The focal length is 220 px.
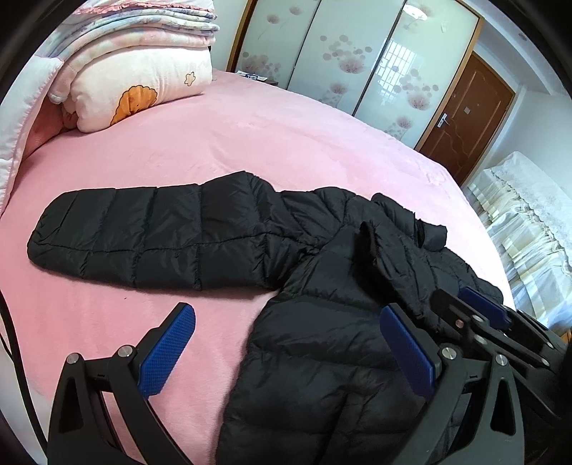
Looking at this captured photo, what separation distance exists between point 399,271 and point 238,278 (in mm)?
208

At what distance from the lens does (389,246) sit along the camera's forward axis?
291 mm

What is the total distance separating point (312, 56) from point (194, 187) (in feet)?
6.80

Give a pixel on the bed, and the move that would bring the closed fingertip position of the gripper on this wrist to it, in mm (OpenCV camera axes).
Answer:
[272,143], offset (-34, -305, 435)

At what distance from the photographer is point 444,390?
0.04m

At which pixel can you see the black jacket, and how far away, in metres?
[322,272], 0.266 metres

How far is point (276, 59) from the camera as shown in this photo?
161.5cm

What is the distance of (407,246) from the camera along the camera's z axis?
316 mm

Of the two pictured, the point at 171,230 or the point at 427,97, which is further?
the point at 427,97

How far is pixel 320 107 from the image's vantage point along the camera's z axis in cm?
115.2

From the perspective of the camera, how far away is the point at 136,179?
1.080 ft

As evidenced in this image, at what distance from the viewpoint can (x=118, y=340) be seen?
0.541 ft

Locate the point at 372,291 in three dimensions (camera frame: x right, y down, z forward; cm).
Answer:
(11.3, 6.4, 26.4)

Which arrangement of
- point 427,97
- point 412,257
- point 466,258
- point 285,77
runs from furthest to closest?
1. point 285,77
2. point 427,97
3. point 466,258
4. point 412,257

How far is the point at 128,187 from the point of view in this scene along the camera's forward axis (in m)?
0.31

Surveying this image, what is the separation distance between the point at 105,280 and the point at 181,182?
229mm

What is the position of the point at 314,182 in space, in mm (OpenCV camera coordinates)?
(67, -136, 486)

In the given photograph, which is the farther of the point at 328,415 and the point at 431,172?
the point at 431,172

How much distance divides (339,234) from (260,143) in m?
0.36
